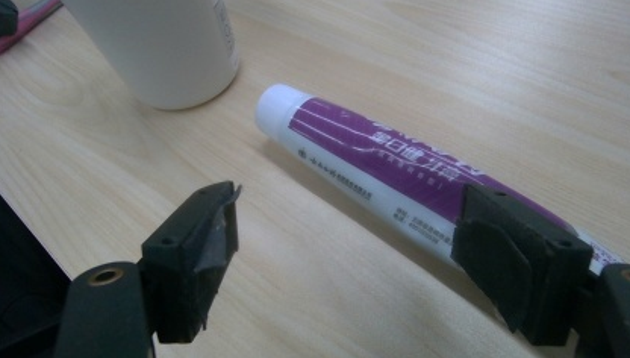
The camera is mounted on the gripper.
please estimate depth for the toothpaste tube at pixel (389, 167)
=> 0.131 metres
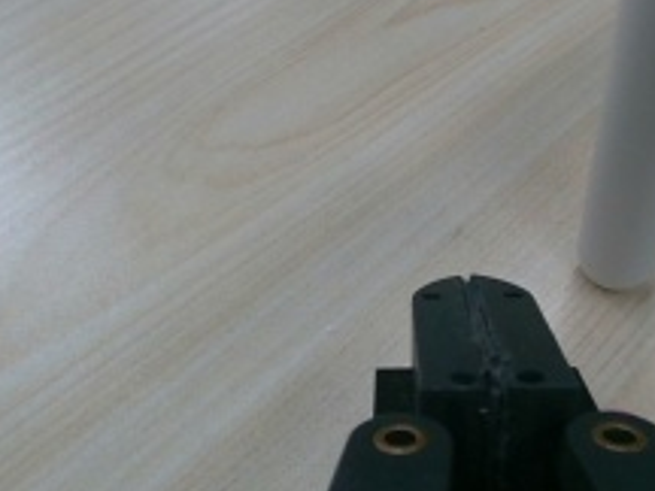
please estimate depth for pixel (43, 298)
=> 0.161 metres
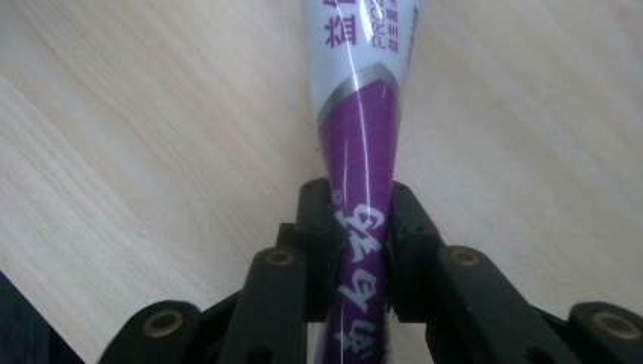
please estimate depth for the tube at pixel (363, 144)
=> 0.077 metres
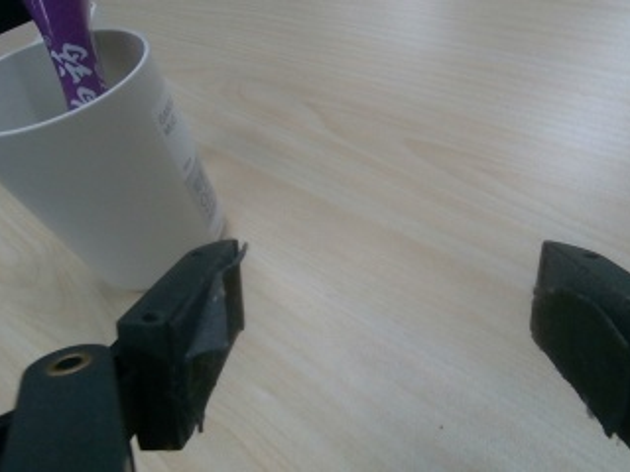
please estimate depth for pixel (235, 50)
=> 0.386 metres
